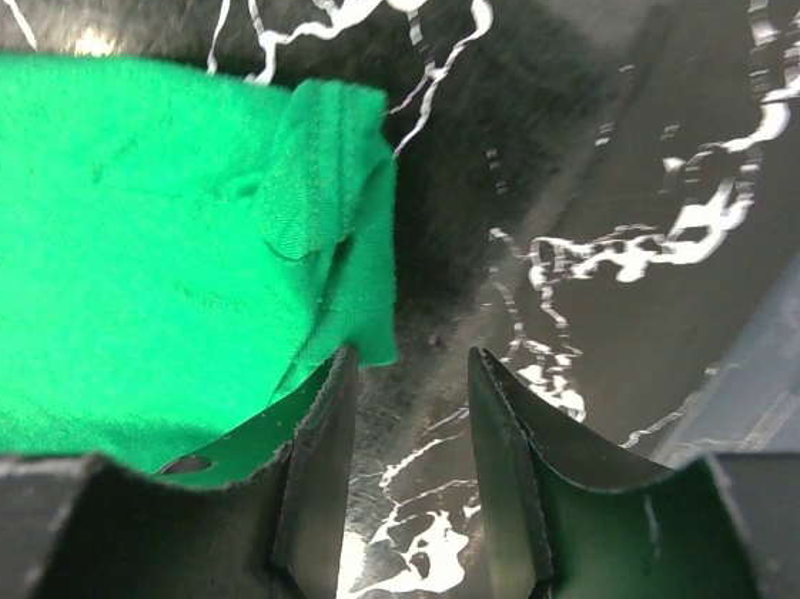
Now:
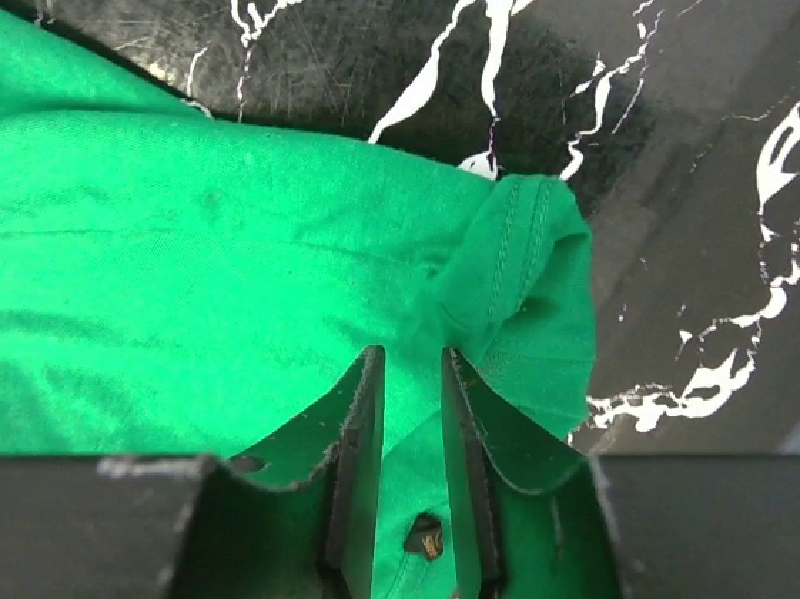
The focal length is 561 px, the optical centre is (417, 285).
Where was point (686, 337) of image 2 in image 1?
[671, 165]
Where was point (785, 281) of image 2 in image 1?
[781, 95]
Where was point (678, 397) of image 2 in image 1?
[663, 239]
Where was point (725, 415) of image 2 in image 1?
[716, 263]
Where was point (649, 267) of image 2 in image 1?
[631, 77]
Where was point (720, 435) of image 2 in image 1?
[712, 293]
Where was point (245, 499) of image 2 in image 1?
on the gripper
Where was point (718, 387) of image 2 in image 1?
[708, 227]
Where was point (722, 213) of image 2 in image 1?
[712, 8]
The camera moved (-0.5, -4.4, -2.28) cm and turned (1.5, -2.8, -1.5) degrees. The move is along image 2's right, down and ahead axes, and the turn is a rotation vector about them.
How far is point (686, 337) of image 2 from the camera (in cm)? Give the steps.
In image 1: (671, 165)
Lens distortion: small
With the camera's turn undone = (671, 165) rotated by (-1.5, 2.8, 1.5) degrees = (706, 185)
Shift in y = 185 - 337 = -152 px
Pixels from centre = 185 - 285 = -100 px
Depth = (focal length · move down - pixels from centre · move ahead) / shift = (561 · (-4.4) - (-100) · (-2.28)) / (-152) = (-2468.4 - 228) / (-152) = -2696.4 / (-152) = 17.7 cm
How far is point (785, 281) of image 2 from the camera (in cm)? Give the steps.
In image 1: (781, 95)
Lens distortion: small
With the camera's turn undone = (781, 95) rotated by (-1.5, 2.8, 1.5) degrees = (823, 115)
Shift in y = 115 - 281 = -166 px
Pixels from centre = 115 - 285 = -170 px
Depth = (focal length · move down - pixels from centre · move ahead) / shift = (561 · (-4.4) - (-170) · (-2.28)) / (-166) = (-2468.4 - 387.6) / (-166) = -2856 / (-166) = 17.2 cm
